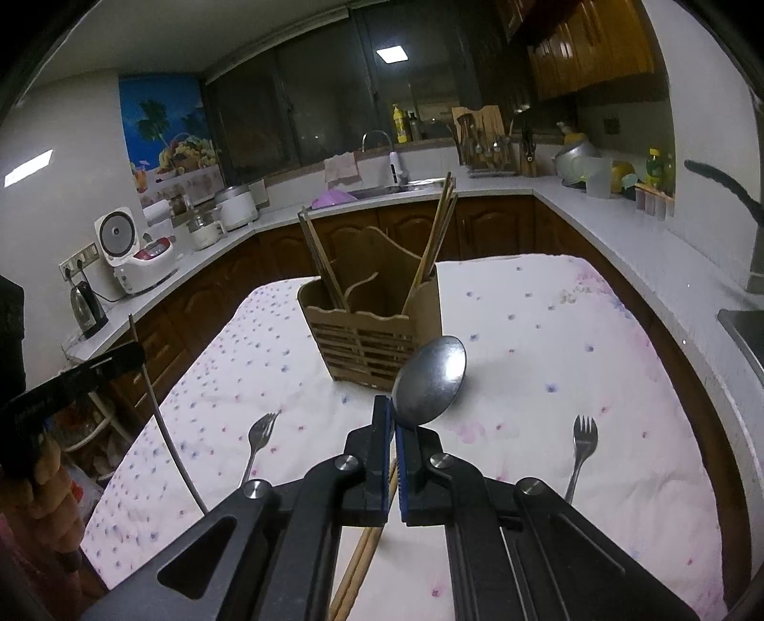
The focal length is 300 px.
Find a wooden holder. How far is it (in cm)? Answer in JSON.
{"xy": [364, 343], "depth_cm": 32.3}
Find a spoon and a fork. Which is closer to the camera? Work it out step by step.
Spoon: at (428, 382), depth: about 10.5 cm
Fork: at (585, 428), depth: about 24.3 cm
Compare the depths: 10.5 < 24.3
Answer: spoon
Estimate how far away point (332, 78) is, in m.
1.440
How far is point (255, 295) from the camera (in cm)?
69.5
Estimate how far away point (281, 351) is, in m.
0.471
